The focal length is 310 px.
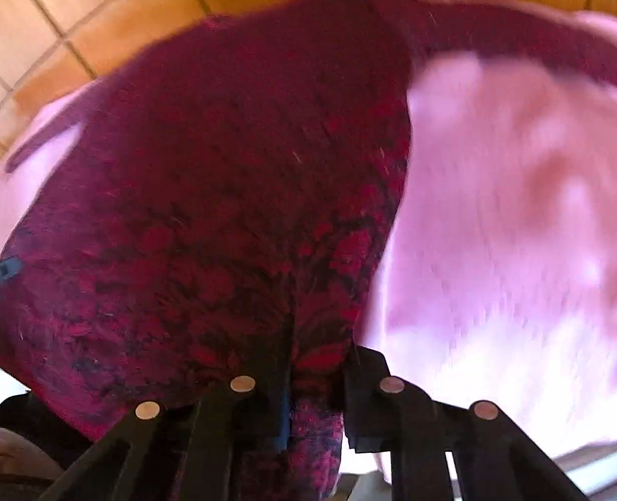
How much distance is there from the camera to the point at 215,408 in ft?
0.23

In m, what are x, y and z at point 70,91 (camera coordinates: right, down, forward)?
(-0.728, -0.490, 0.643)

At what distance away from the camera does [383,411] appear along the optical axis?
0.236ft

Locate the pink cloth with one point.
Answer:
(538,226)

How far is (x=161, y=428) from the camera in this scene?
2.50 inches

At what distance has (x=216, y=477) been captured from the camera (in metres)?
0.05

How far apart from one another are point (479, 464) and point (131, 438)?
3.27 inches

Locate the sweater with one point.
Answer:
(223, 195)

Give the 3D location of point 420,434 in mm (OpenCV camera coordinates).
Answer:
(26, 42, 59)

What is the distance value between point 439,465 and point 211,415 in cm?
5.4

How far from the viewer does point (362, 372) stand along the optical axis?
0.278 feet

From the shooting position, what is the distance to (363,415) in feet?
0.23

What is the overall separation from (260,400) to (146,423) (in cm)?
3.2

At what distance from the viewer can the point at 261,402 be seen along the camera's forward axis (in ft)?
0.25

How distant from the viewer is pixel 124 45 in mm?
528
